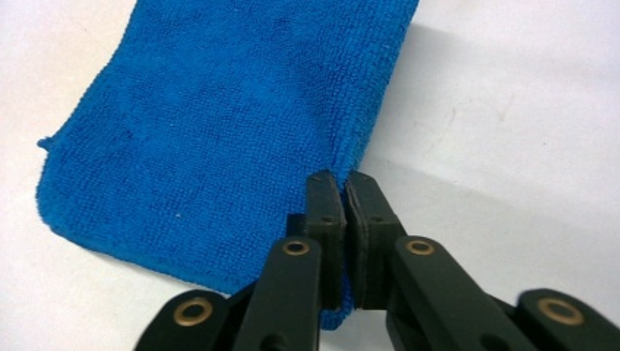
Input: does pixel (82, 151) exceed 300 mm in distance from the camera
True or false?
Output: False
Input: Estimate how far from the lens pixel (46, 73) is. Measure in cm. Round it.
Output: 20 cm
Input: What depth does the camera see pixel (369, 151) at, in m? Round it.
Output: 0.14 m
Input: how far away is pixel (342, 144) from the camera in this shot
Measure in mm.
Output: 105 mm
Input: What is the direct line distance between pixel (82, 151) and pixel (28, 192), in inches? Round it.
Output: 2 in
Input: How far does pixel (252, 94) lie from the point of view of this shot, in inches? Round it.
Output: 5 in
